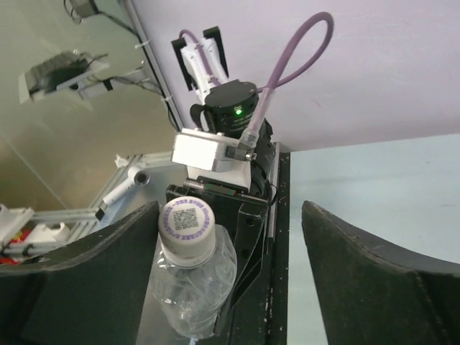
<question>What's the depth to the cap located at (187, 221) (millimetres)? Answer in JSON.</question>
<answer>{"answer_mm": 134}</answer>
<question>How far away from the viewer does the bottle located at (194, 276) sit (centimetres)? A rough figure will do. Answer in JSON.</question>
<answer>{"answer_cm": 17}</answer>
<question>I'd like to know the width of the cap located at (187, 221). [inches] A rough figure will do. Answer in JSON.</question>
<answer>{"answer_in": 1}</answer>
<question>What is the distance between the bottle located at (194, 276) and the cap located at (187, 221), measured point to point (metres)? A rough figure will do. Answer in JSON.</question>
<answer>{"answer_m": 0.05}</answer>
